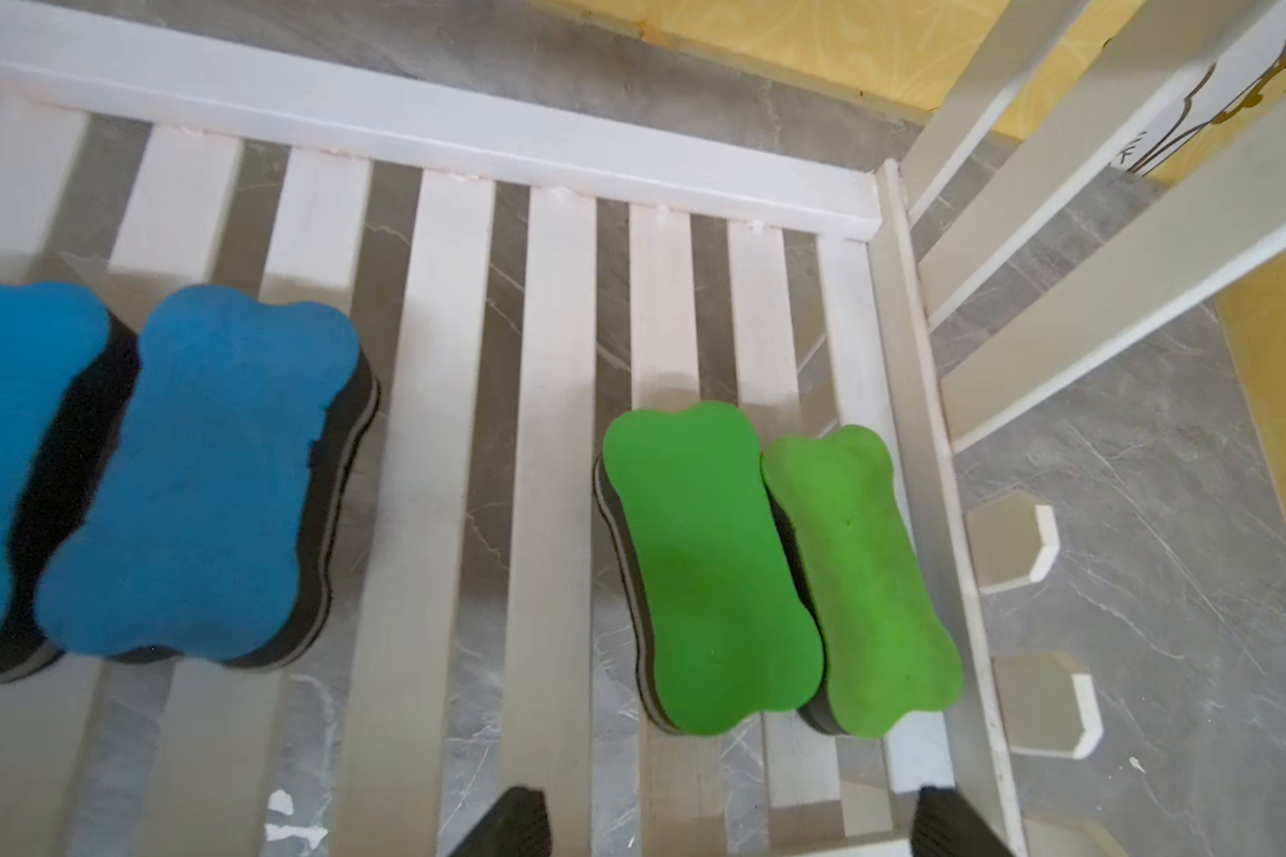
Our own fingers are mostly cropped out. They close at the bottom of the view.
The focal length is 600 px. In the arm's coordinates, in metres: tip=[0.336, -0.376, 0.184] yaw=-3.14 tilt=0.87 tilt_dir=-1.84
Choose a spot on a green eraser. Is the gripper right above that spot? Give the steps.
Green eraser: at (891, 658)
Going straight down, the gripper lands at: (660, 793)
Gap right in the image ~ 0.050 m
Gap up in the image ~ 0.027 m
Image right, in the arm's axes = (cos(yaw), sin(yaw)) = (cos(-3.14), sin(-3.14)) = (-1.000, -0.002)
Image up, in the arm's axes = (-sin(yaw), cos(yaw)) = (0.002, -1.000)
Move = gap right * image right + gap up * image up = 0.050 * (-1.000, -0.002) + 0.027 * (0.002, -1.000) = (-0.050, -0.027) m
Target = tip + move = (0.336, -0.376) + (-0.050, -0.027) = (0.286, -0.403) m
Distance to move = sqrt((-0.050)**2 + (-0.027)**2) = 0.057 m
Lined up (within 0.02 m)? 0.057 >= 0.02, so no
